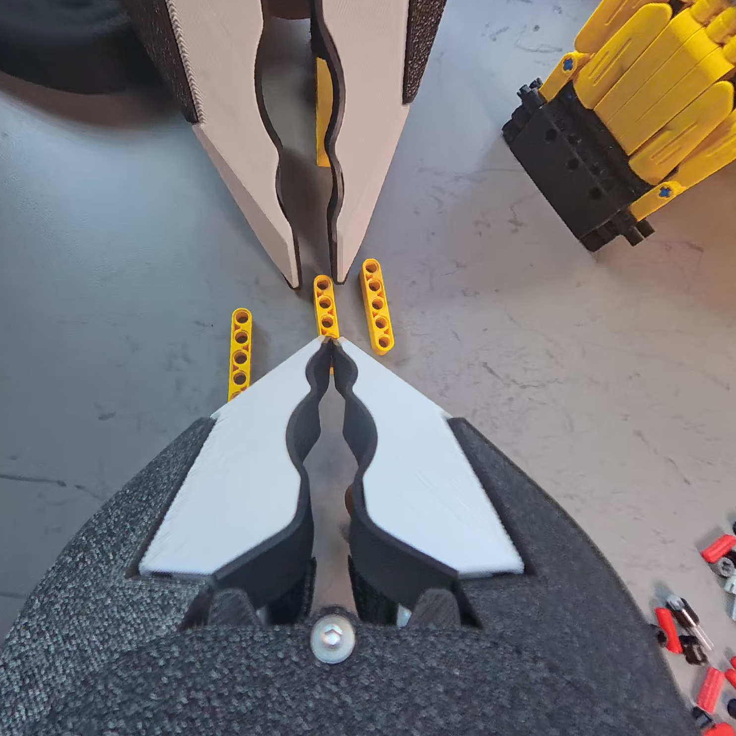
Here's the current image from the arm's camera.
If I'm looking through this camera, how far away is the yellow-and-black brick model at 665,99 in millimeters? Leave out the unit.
151
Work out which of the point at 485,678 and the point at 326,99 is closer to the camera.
point at 485,678
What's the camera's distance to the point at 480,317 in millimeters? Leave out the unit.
183
